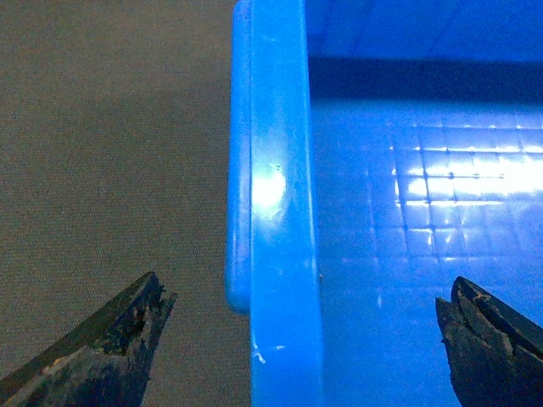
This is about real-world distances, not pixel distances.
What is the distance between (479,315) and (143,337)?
84mm

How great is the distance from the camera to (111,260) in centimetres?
23.1

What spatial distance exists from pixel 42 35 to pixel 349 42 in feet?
0.848

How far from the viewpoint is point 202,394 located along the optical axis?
0.687 feet

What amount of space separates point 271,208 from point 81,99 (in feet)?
0.859

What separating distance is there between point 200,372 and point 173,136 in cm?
17.0

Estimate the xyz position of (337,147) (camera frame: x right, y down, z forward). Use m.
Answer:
(0.044, -0.050, 0.263)

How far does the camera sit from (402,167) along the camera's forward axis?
0.262m

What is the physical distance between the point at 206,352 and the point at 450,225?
191 millimetres

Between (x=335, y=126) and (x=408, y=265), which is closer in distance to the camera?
(x=408, y=265)

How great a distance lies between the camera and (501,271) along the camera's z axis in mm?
241

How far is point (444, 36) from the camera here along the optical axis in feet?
0.853

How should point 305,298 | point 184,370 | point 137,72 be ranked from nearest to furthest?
point 305,298
point 184,370
point 137,72

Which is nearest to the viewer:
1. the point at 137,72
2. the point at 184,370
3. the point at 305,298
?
the point at 305,298

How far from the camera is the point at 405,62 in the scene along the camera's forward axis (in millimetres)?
286

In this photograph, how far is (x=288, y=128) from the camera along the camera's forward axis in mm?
82

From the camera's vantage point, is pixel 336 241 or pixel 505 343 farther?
pixel 336 241

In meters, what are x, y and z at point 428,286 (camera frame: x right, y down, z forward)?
(0.102, 0.051, 0.234)

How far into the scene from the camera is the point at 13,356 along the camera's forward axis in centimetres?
21.1

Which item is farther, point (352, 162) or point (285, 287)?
point (352, 162)

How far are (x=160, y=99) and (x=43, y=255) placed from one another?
0.143 m

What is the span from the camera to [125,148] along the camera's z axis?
0.258 meters

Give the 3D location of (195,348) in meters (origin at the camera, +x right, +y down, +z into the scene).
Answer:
(-0.053, 0.087, 0.216)
